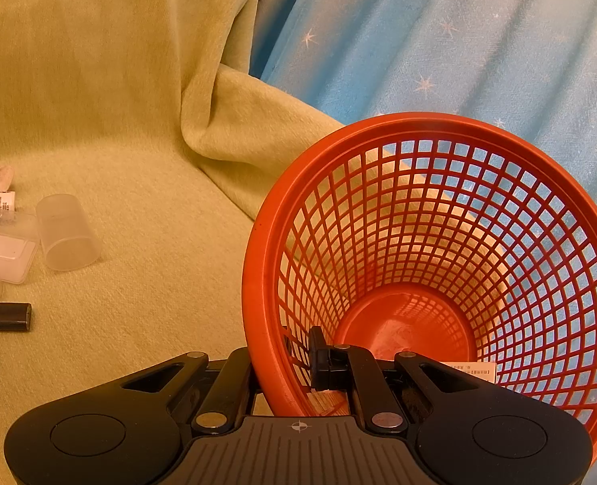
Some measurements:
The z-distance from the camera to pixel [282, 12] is 49 cm.
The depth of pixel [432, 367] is 7 cm.
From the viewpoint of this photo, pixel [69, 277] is 22 cm away.
